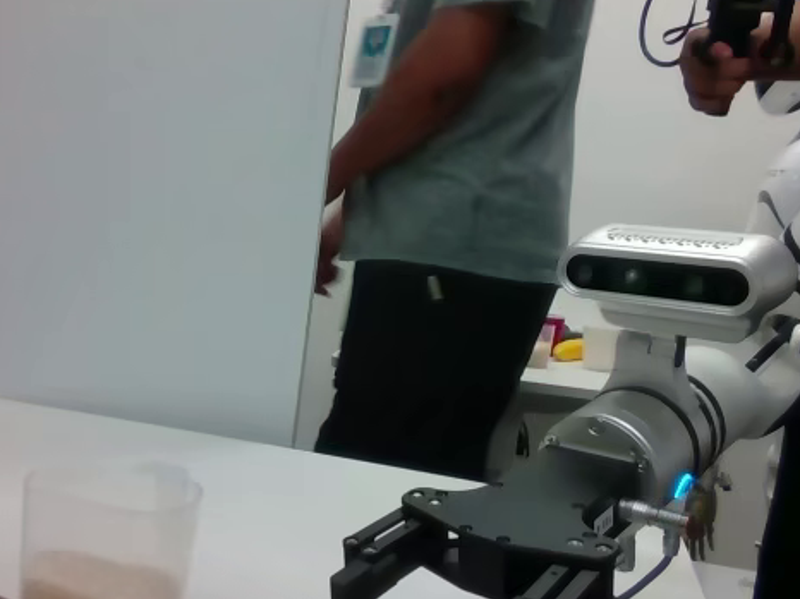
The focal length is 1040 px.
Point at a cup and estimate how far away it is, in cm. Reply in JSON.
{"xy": [107, 580], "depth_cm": 36.7}
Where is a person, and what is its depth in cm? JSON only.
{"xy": [464, 169], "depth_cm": 100.5}
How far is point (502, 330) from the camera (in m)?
1.026
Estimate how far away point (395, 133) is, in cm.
100.5
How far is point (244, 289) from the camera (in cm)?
83.9
